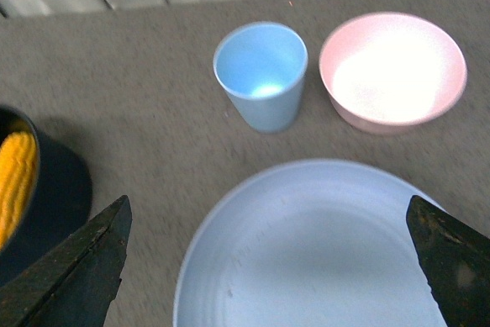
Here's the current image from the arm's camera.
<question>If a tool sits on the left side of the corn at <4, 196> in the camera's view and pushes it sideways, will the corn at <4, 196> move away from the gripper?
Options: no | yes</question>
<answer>no</answer>
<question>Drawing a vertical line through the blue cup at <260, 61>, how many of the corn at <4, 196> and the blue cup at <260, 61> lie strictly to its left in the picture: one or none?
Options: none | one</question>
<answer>one</answer>
